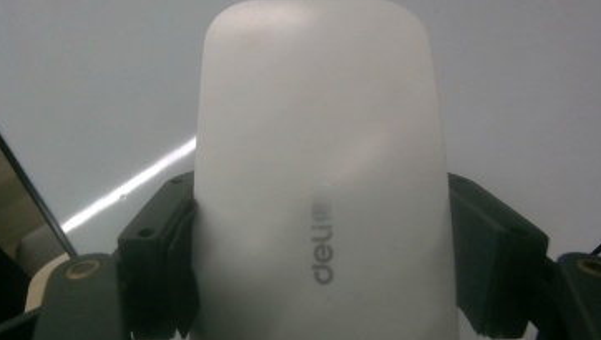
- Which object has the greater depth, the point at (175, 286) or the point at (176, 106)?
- The point at (176, 106).
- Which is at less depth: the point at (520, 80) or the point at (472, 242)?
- The point at (472, 242).
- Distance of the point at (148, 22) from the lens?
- Roughly 169 mm.
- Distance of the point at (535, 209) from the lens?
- Roughly 196 mm.
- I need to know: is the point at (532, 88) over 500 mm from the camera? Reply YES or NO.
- NO.
